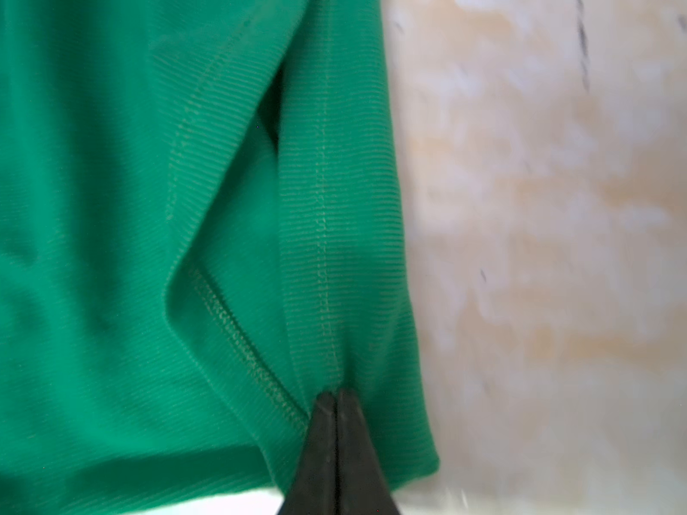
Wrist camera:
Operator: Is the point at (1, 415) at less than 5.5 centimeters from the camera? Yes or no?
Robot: no
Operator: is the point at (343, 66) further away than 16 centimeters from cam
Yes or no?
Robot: no
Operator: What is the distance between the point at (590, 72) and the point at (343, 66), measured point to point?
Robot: Approximately 8.9 centimeters.
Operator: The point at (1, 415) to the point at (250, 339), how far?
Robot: It's about 8.6 centimeters.
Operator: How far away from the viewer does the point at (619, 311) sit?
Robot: 10.2 centimeters from the camera.
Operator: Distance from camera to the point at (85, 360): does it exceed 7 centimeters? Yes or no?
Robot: yes
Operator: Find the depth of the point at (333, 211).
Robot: About 9.7 centimeters.
